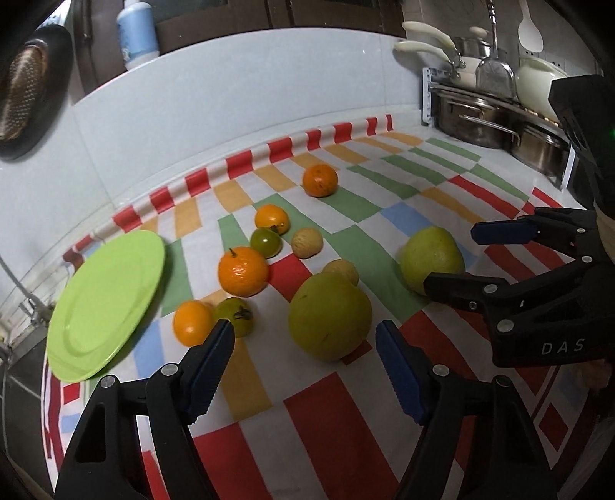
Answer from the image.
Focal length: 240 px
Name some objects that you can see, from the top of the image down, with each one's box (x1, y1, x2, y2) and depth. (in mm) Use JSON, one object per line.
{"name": "stainless steel pot", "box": [436, 92, 519, 150], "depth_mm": 325}
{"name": "small orange fruit", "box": [302, 164, 338, 197], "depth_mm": 256}
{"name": "small orange fruit", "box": [254, 204, 290, 235], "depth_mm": 221}
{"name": "large green fruit", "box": [399, 226, 465, 295], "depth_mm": 136}
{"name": "small orange fruit", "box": [218, 247, 269, 297], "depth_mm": 168}
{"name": "large green fruit", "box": [288, 272, 372, 361], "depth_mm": 114}
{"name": "small orange fruit", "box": [173, 300, 214, 347], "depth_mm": 144}

